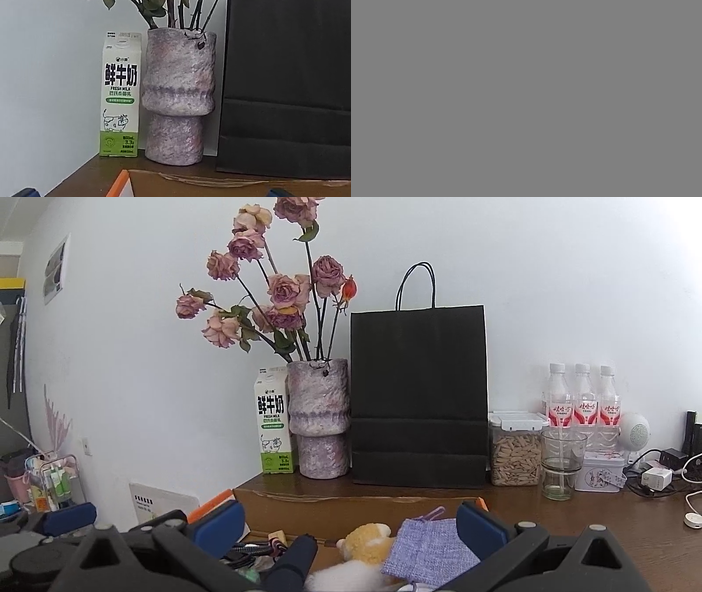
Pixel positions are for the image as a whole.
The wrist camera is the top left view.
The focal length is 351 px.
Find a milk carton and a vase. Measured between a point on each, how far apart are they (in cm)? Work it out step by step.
Milk carton: at (120, 96), depth ≈ 63.9 cm
Vase: at (179, 96), depth ≈ 59.2 cm
Difference in the image plane ≈ 10.5 cm
Depth difference = 63.9 − 59.2 = 4.7 cm
Straight-line distance = √(difference in the image plane² + depth difference²) = √(10.5² + 4.7²) = 11.5 cm
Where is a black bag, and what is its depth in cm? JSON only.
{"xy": [292, 81], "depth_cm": 56.3}
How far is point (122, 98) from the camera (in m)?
0.640
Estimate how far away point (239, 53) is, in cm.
57.7
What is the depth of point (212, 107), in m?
0.617
